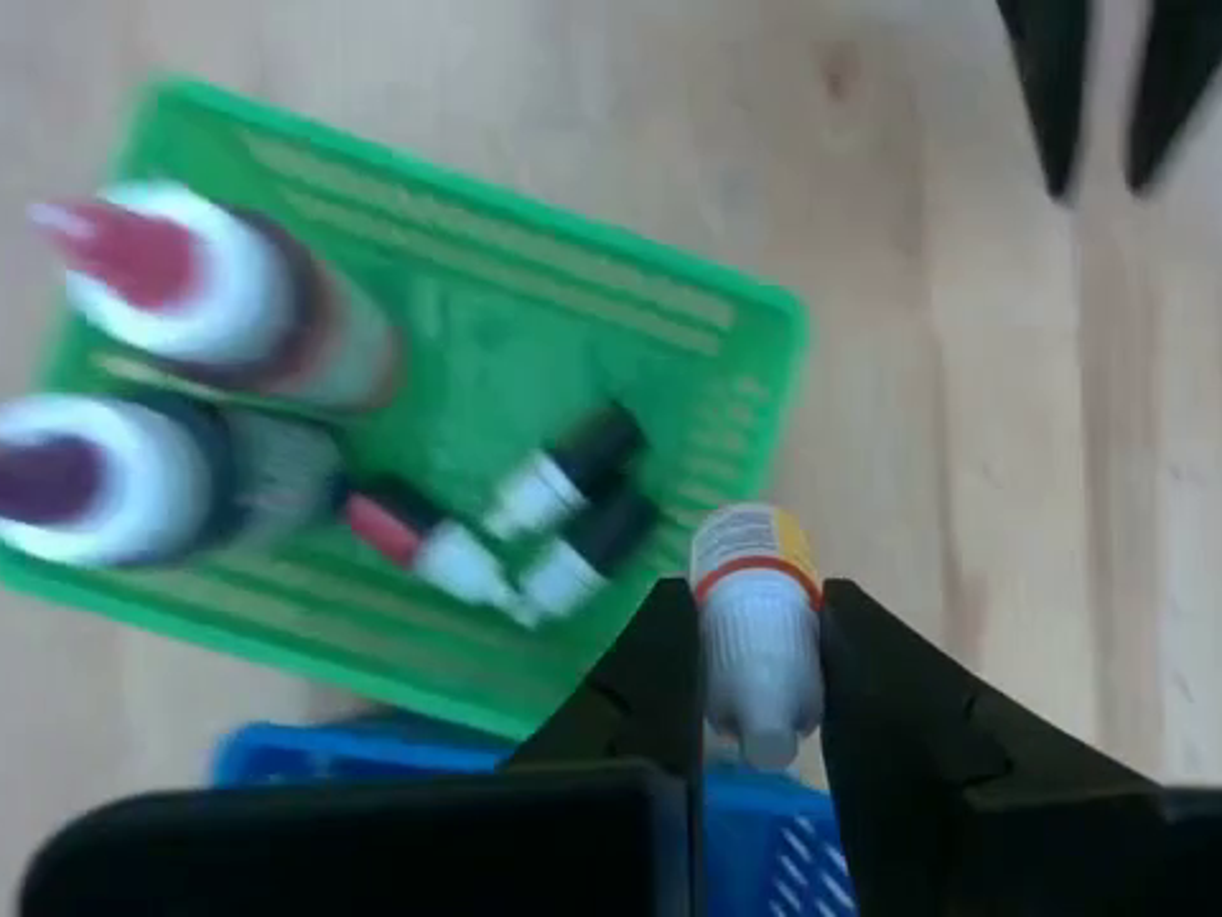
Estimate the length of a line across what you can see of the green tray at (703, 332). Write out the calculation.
True size ≈ 10.9 cm
Edge pixels: (319, 676), (488, 184)
Size in the image = √((488 - 319)² + (676 - 184)²) = 520 px
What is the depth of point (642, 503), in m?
0.221
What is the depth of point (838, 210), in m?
0.244
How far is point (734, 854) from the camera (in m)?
0.238
